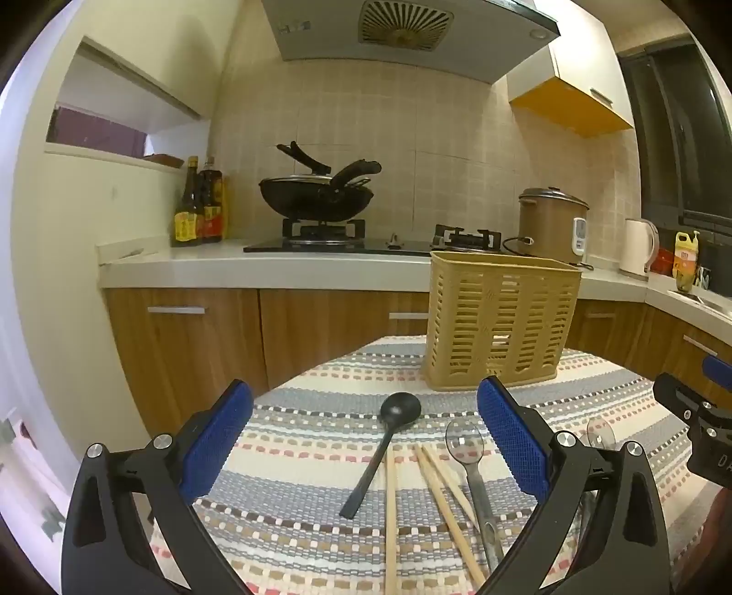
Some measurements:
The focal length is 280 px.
what is distance of the black spoon at (383, 446) to the camera
A. 20.9 centimetres
B. 11.9 centimetres
A

So is the surface at (421, 265) further from the camera than 82 centimetres, would you say?
A. Yes
B. No
B

Which object has the greater depth, the surface at (153, 289) or the surface at (346, 101)?
A. the surface at (346, 101)
B. the surface at (153, 289)
A

What distance is the surface at (434, 464) from the camera at?
A. 19.0 centimetres
B. 8.7 centimetres
C. 89.8 centimetres
D. 41.3 centimetres
A

Depth to the surface at (467, 258), please.
A. 57.2 centimetres
B. 17.1 centimetres
C. 31.3 centimetres
D. 104.5 centimetres
C

the depth at the tan slotted utensil basket at (499, 320)?
A. 26.5 centimetres
B. 47.0 centimetres
C. 14.9 centimetres
D. 8.4 centimetres
A

So how far away from us is the surface at (453, 487) in this picture?
A. 16.7 centimetres
B. 8.3 centimetres
C. 4.2 centimetres
A

please estimate depth for the surface at (188, 196)
A. 121.7 centimetres
B. 64.6 centimetres
B

